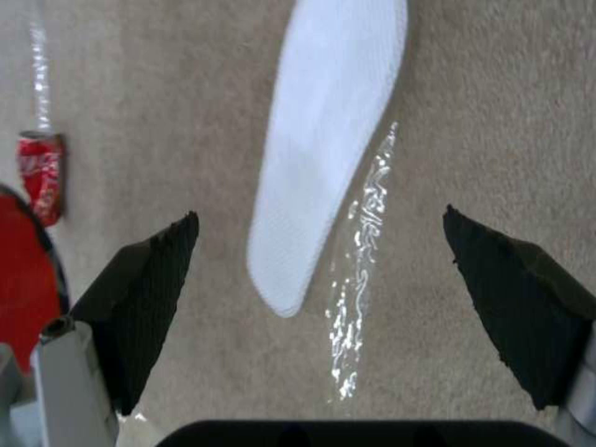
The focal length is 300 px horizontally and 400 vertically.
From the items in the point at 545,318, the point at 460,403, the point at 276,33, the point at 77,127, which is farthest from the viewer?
the point at 77,127

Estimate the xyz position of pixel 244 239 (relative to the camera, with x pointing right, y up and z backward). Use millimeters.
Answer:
(-61, -14, -346)

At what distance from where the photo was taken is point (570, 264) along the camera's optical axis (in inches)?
8.21

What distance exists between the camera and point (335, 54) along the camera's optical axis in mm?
253

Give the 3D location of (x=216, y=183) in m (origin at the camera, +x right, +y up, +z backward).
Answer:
(-0.097, 0.036, -0.362)

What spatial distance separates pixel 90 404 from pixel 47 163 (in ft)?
1.991

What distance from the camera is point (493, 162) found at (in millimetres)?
223

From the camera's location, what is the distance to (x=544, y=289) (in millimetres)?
76

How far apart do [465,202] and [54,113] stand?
64.8 centimetres

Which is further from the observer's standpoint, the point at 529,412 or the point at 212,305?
the point at 212,305

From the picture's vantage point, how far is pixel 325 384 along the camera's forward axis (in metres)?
0.317

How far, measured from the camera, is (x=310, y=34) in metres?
0.263

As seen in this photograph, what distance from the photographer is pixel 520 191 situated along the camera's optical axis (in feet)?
0.713

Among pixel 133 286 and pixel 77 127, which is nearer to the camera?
pixel 133 286

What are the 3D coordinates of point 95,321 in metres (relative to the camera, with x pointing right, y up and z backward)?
(-0.046, -0.017, -0.068)

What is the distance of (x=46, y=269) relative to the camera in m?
0.342

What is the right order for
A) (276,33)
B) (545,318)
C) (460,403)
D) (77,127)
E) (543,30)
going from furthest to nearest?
(77,127) → (276,33) → (460,403) → (543,30) → (545,318)

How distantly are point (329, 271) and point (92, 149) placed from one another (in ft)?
1.407

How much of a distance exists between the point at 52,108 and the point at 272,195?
0.483 m

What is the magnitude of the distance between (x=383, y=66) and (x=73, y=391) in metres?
0.237

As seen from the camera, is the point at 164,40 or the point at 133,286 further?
the point at 164,40

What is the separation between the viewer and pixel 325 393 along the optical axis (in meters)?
0.318

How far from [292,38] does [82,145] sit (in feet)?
1.383
